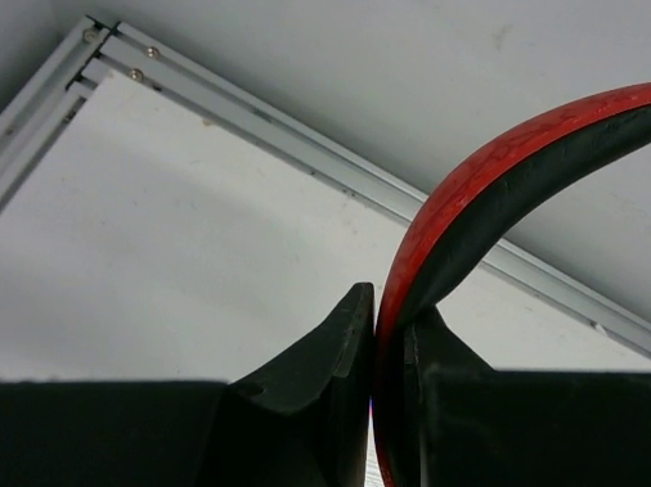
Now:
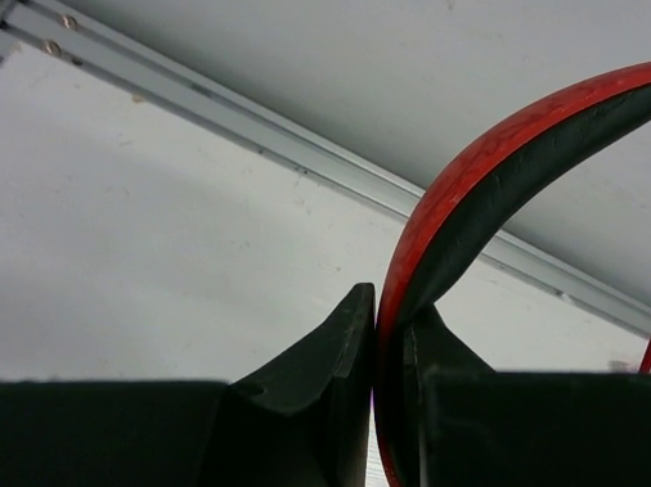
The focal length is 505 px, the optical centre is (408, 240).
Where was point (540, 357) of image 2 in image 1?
hidden
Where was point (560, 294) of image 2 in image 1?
[594, 325]
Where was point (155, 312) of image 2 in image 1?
[210, 318]
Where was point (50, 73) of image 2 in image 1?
[134, 97]
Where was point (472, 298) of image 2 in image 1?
[506, 323]
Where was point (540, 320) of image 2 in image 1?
[573, 349]
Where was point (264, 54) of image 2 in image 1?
[322, 85]
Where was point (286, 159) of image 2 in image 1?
[336, 182]
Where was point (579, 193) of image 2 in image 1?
[616, 225]
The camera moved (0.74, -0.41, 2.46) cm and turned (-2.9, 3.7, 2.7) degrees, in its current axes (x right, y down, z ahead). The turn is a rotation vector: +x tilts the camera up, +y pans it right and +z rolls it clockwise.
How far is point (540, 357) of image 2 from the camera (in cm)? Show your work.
In image 1: hidden, so can't triangulate
Depth ≈ 58.5 cm
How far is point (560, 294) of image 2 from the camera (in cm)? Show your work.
In image 1: (594, 325)
Lens distortion: small
Without the rotation = (594, 325) rotated by (2.9, -3.7, -2.7) degrees = (560, 290)
Disparity in y = 290 - 294 = -4 px, too small to triangulate
Depth ≈ 63.9 cm
